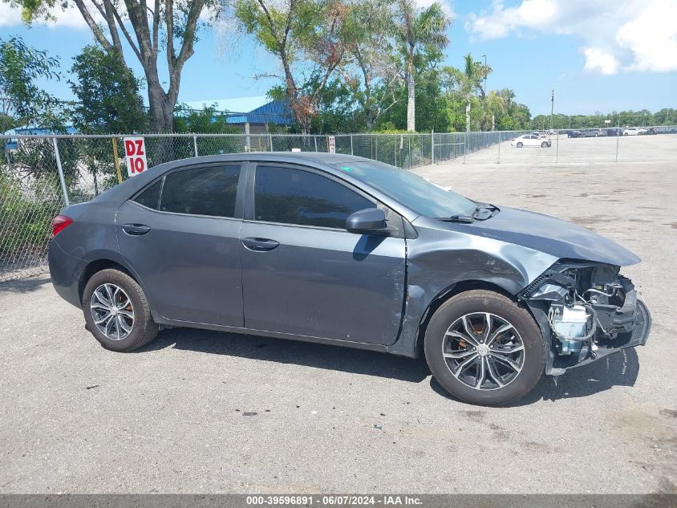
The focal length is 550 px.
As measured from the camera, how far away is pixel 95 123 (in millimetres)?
13129

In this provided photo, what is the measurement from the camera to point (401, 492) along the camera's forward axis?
9.53 feet

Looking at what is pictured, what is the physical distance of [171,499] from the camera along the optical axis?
2.90m

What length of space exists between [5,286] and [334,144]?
571 inches

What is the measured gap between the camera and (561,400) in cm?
382

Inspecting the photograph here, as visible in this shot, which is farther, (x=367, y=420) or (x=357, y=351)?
(x=357, y=351)

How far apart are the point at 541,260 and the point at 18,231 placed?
800 centimetres

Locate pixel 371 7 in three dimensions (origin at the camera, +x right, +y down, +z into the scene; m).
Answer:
(1.78, -13.17, 29.39)

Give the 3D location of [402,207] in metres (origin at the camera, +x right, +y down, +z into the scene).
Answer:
(0.46, -0.34, 3.98)

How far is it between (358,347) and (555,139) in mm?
73003

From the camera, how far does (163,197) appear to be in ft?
15.5

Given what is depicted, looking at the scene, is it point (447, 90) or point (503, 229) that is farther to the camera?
point (447, 90)

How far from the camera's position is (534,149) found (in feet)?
167

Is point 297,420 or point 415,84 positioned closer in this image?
point 297,420

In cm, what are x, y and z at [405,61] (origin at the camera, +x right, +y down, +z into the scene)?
(474, -1361, 3888)

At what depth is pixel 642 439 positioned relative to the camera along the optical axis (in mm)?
3320

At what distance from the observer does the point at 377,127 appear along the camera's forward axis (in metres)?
38.0

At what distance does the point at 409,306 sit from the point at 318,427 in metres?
1.03

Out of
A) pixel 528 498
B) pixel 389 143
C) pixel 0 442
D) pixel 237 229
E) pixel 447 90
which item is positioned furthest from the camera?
pixel 447 90

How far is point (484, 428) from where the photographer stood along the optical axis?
11.5 feet

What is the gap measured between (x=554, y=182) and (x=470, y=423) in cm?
1759

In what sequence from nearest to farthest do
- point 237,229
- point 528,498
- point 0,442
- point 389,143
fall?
point 528,498, point 0,442, point 237,229, point 389,143

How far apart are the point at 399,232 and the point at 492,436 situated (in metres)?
1.47
